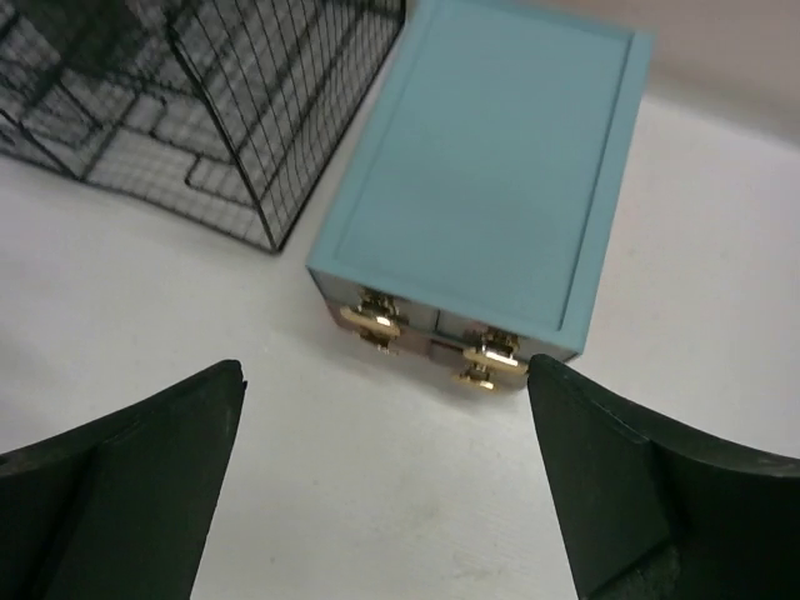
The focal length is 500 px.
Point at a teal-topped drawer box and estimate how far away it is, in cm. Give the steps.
Pixel: (465, 231)
Edge pixels: (353, 159), (612, 221)
Apparent span = √((612 - 353)² + (221 - 159)²) = 266 px
Physical span ≈ 16.0 cm
Distance from the camera = focal length × physical span / apparent span = 500 × 16.0 / 266 = 30.1 cm
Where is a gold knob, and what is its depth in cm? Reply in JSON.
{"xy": [495, 349], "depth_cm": 29.6}
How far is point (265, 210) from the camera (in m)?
0.46
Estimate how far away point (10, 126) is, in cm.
48.8
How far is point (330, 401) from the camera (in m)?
0.41
